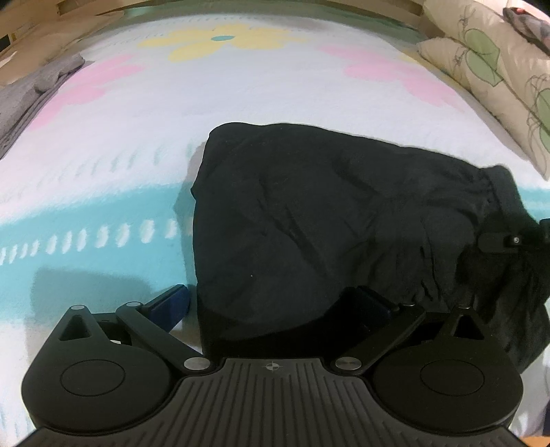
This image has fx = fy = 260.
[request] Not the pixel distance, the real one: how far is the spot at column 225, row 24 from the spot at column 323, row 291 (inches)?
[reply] 27.6
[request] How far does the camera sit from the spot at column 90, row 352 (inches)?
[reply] 2.1
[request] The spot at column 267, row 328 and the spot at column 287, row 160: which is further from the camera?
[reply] spot at column 287, row 160
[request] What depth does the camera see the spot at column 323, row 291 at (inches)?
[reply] 5.4
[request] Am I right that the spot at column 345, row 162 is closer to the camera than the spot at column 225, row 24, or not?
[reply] yes
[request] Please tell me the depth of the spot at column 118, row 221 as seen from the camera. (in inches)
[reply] 6.6
